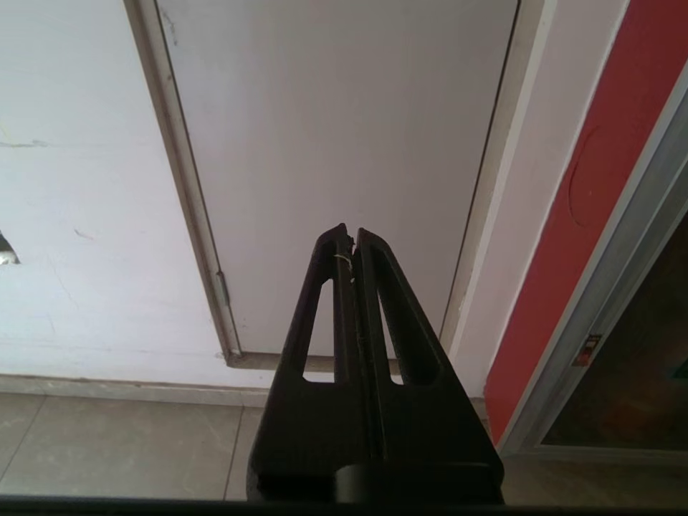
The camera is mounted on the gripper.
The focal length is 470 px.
Question: What is the distance between the camera and the surface at (147, 301)? Use cm.
Answer: The depth is 97.3 centimetres.

Question: Does the surface at (31, 254) lie farther from the camera than the surface at (428, 72)? True or false?
Answer: true

Question: Which lies at the greater depth: the surface at (8, 312) or the surface at (100, 59)?
Answer: The farther one is the surface at (8, 312).

Question: Work out how far the surface at (35, 244) is from the camera's viewpoint. Use cm.
Answer: Approximately 87.1 centimetres.

